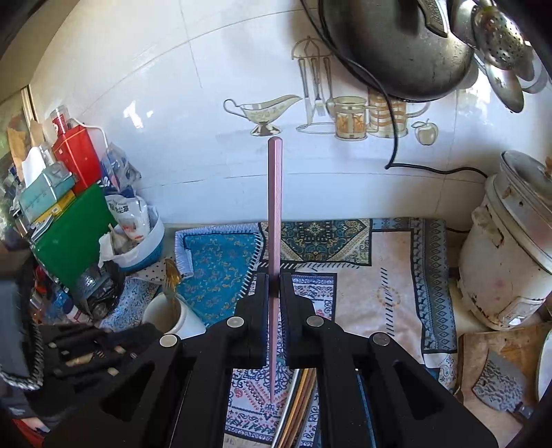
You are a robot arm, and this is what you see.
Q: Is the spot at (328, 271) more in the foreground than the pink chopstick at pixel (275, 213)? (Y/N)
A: N.
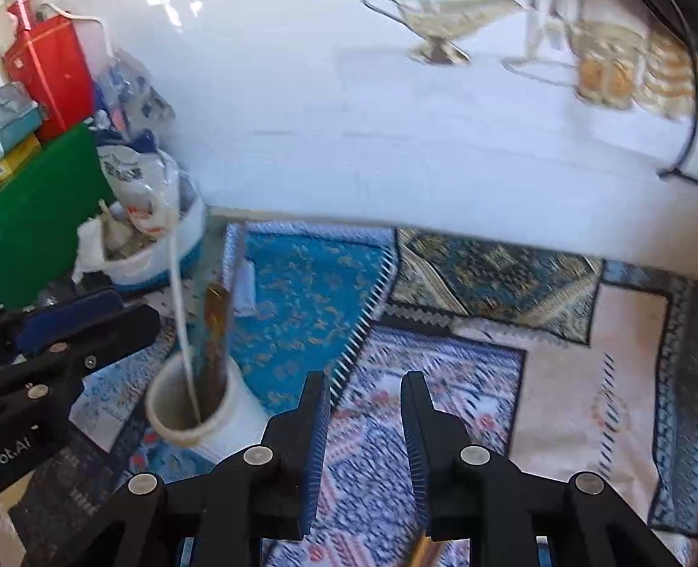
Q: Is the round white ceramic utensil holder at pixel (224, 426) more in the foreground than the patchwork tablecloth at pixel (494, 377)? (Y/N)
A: Y.
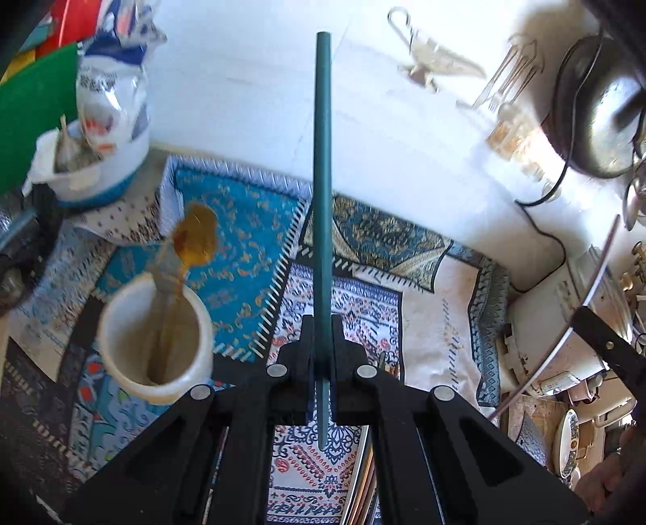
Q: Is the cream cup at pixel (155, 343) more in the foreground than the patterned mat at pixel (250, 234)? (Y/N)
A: Y.
